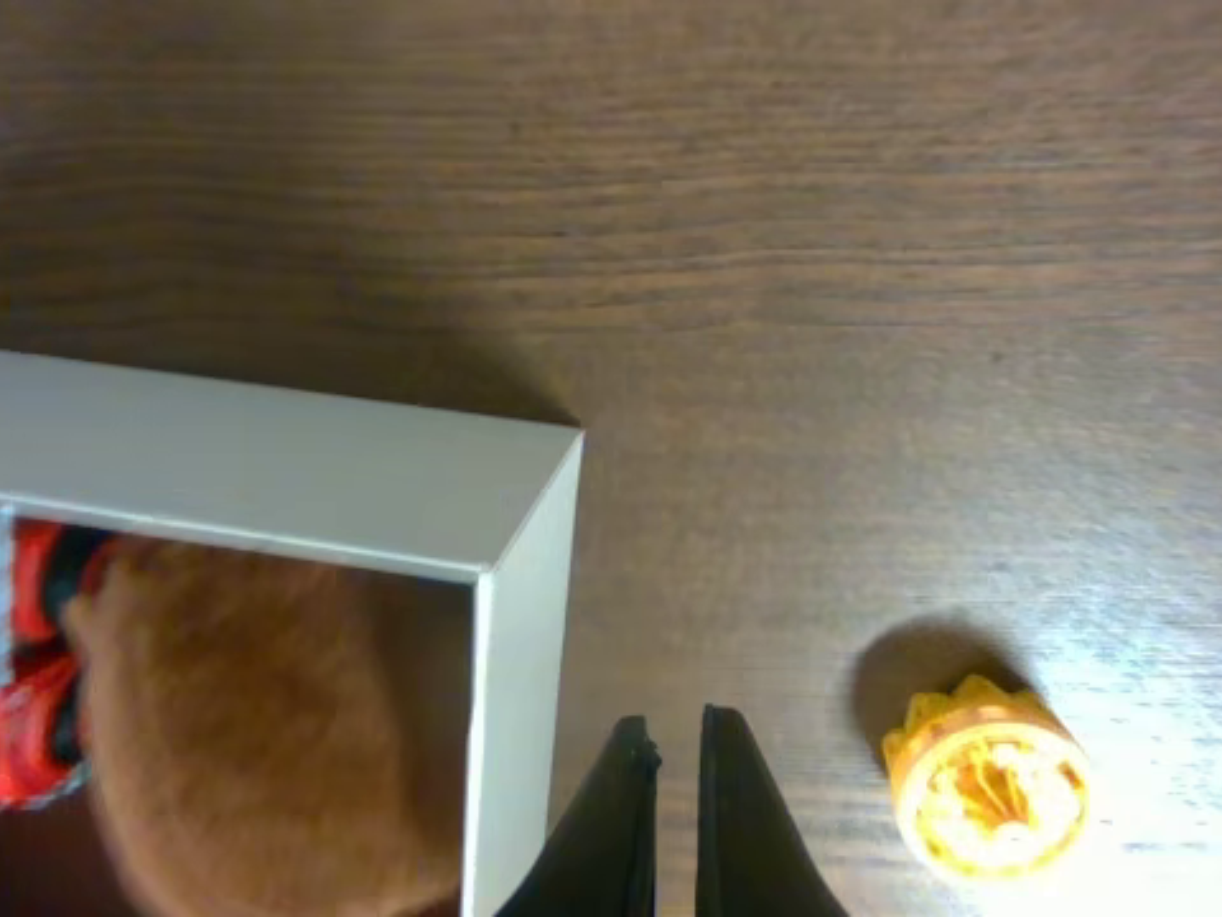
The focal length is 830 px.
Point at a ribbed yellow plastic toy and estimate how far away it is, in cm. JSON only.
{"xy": [986, 760], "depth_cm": 21.0}
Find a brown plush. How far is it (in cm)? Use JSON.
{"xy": [268, 816], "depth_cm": 16.3}
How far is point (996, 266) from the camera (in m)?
0.202
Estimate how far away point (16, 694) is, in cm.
20.4
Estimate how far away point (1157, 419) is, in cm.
20.9
